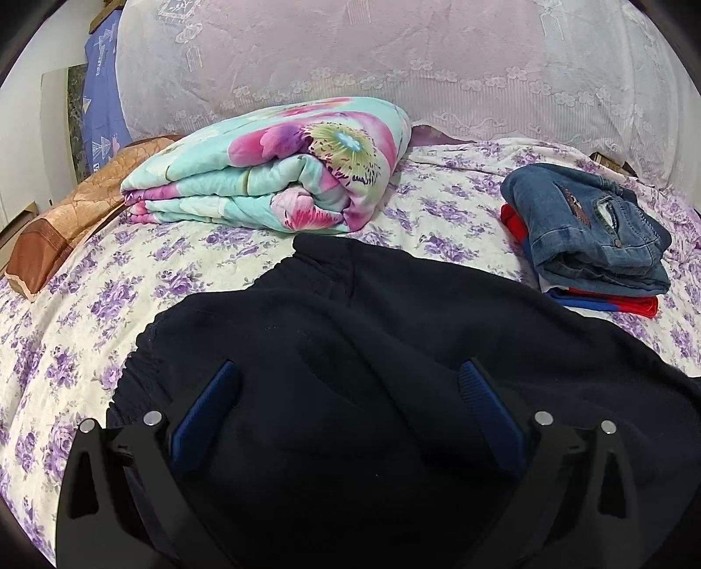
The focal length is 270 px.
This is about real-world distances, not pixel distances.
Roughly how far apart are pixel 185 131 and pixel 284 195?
65.8 centimetres

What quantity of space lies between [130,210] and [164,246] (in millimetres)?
197

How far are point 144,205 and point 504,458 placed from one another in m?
0.491

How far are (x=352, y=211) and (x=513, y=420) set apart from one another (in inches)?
8.99

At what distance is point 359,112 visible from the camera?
340 millimetres

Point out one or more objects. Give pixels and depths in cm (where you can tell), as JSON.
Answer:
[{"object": "lace-covered headboard", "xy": [394, 57]}, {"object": "folded floral quilt", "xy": [281, 171], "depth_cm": 24.8}, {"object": "brown pillow", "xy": [53, 241]}]

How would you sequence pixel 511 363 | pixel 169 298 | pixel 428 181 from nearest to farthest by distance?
1. pixel 511 363
2. pixel 169 298
3. pixel 428 181

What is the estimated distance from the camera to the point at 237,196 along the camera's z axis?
0.918 ft

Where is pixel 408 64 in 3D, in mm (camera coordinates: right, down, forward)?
(135, -488, 429)

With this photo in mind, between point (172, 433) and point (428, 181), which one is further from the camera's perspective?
point (428, 181)

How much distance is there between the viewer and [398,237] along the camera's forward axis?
0.266 meters

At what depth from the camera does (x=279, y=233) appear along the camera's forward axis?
275 millimetres

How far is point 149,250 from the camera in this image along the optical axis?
0.258m

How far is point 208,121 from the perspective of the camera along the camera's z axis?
578 mm

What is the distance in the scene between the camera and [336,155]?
0.746ft

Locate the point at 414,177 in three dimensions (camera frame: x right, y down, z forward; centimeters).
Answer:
(11.2, -18.5, 41.4)

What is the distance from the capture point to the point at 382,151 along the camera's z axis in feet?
0.952

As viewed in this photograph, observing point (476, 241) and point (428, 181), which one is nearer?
point (476, 241)
